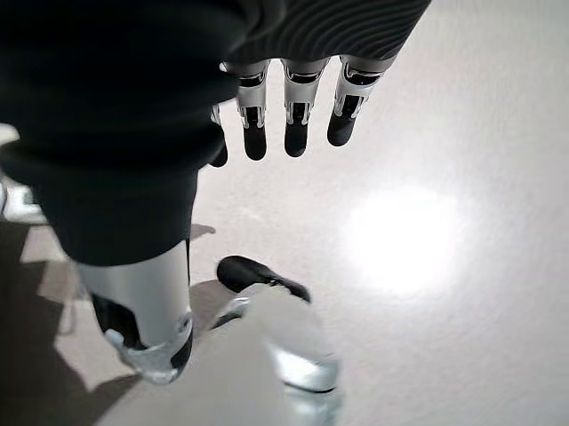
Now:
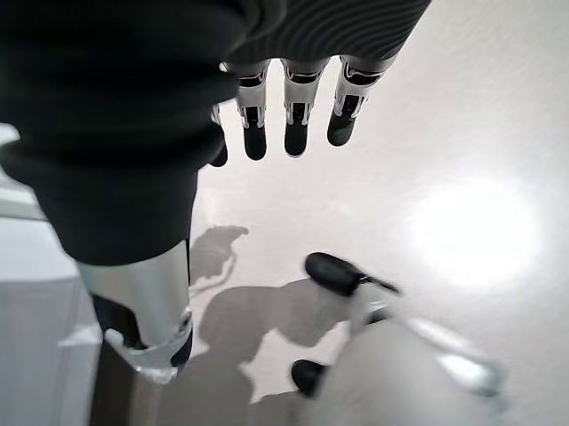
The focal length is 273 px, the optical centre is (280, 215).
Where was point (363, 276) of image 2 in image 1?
[273, 279]
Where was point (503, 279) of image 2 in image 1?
[399, 282]
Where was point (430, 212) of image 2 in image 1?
[341, 218]
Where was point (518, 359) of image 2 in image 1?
[409, 358]
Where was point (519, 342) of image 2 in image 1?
[410, 341]
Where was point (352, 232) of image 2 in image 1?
[268, 235]
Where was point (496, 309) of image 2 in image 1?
[392, 310]
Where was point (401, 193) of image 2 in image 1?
[316, 197]
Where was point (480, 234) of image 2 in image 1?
[382, 240]
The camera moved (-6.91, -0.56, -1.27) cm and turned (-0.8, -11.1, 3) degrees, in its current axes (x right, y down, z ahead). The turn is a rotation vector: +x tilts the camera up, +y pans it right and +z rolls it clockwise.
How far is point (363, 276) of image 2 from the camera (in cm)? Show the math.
In image 1: (273, 279)
Lens distortion: small
With the camera's turn undone = (273, 279) rotated by (0.8, 11.1, -3) degrees = (330, 275)
Shift in x = 330 - 363 = -33 px
Pixels from centre = 330 - 280 = 50 px
Depth = (focal length · move right - pixels from centre · move ahead) / shift = (273 · (-6.91) - 50 · (-1.27)) / (-33) = (-1886.43 - (-63.5)) / (-33) = -1822.93 / (-33) = 55.2 cm
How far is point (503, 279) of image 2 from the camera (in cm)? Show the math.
In image 1: (399, 282)
Lens distortion: small
With the camera's turn undone = (399, 282) rotated by (0.8, 11.1, -3) degrees = (472, 277)
Shift in x = 472 - 503 = -31 px
Pixels from centre = 472 - 280 = 192 px
Depth = (focal length · move right - pixels from centre · move ahead) / shift = (273 · (-6.91) - 192 · (-1.27)) / (-31) = (-1886.43 - (-243.84)) / (-31) = -1642.59 / (-31) = 53.0 cm
